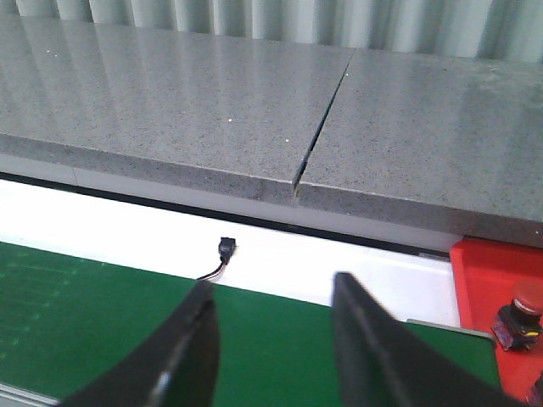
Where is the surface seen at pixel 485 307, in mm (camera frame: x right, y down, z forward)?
(254, 133, 494)

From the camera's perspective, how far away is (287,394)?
341mm

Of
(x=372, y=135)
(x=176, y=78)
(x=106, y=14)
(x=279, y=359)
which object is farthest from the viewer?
(x=106, y=14)

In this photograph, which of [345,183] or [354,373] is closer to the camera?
[354,373]

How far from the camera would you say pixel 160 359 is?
0.075 meters

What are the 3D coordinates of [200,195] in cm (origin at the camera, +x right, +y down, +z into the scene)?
(-10.1, 0.2, 61.6)

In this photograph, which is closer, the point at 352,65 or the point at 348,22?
the point at 352,65

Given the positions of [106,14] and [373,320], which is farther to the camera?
[106,14]

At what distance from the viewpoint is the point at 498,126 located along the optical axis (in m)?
0.681

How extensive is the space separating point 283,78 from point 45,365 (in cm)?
65.8

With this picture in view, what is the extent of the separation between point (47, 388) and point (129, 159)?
0.328m

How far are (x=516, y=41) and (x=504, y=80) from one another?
0.173m

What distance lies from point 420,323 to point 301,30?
85.0 centimetres

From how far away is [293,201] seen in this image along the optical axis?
56.1 centimetres

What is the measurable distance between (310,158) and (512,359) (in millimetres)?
333

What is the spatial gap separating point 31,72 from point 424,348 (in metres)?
0.975

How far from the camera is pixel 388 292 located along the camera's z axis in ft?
1.698

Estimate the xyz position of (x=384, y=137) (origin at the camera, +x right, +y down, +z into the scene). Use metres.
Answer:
(0.179, -0.087, 0.646)

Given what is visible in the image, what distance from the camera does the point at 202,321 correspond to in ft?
0.304

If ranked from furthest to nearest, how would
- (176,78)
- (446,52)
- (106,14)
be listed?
1. (106,14)
2. (446,52)
3. (176,78)

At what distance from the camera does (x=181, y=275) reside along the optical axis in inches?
21.22

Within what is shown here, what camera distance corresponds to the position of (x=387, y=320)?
87mm

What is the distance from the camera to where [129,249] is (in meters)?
0.577
